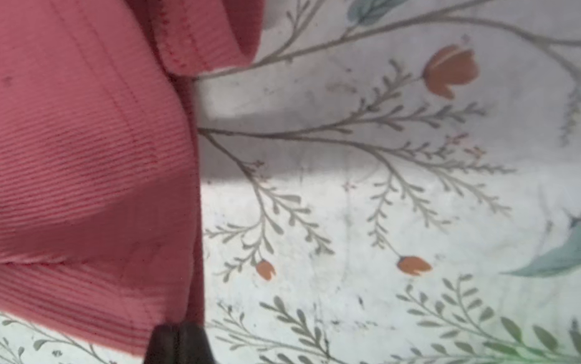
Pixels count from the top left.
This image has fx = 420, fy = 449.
Query: How far is it from the surface at (222, 239) over to the surface at (462, 149)?
Result: They're about 7.3 centimetres apart.
Query: Is the surface at (462, 149) less than 6 centimetres away from where the picture was taken? Reply YES or NO.
Result: NO
Query: how about the surface at (475, 308), is it farther than 10 centimetres from the camera
Reply YES or NO.
Result: YES
Query: I'd like to know which is nearer the camera: the surface at (284, 221) or the surface at (379, 361).
Result: The surface at (284, 221).
Query: Distance from camera to the surface at (222, 239): does it exceed 7 centimetres? Reply YES or NO.
Result: YES
